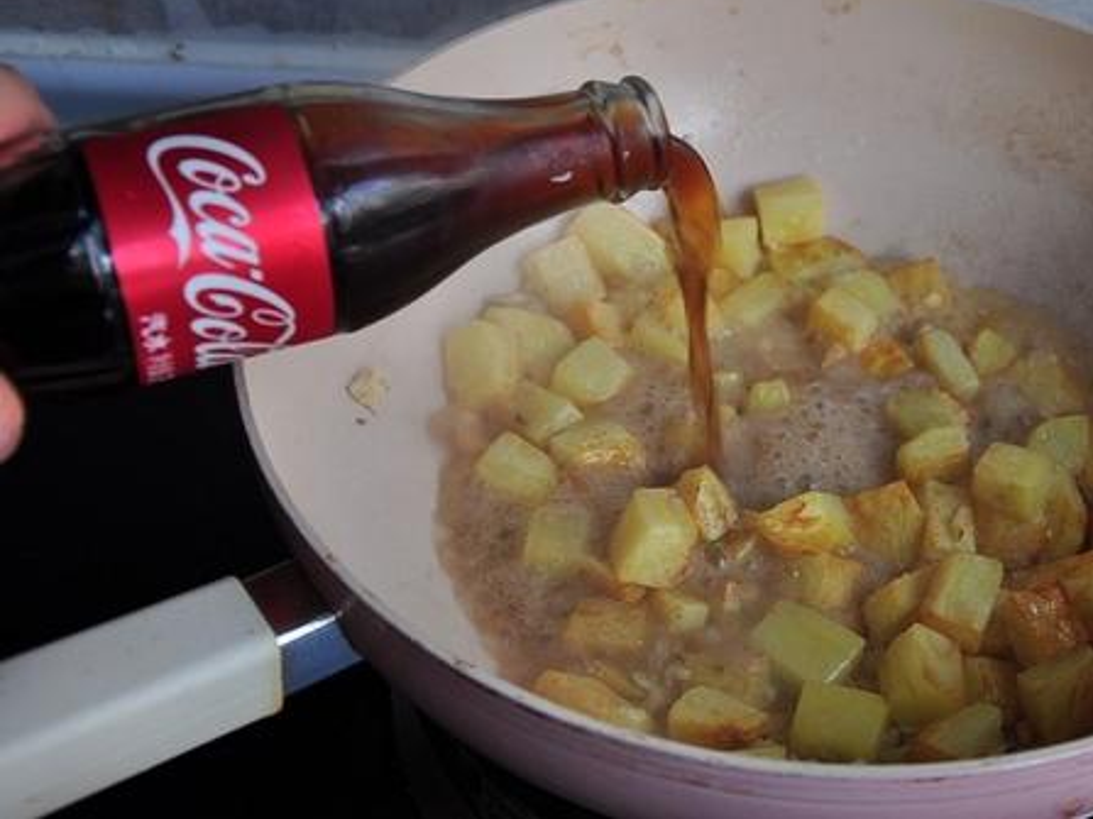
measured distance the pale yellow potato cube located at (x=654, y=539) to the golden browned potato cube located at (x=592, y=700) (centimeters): 5.4
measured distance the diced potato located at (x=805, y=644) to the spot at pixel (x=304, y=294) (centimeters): 15.0
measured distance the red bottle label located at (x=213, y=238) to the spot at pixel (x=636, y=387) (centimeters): 17.7
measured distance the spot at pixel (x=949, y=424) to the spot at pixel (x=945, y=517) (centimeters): 3.5
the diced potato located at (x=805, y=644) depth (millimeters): 621
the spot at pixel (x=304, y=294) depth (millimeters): 561
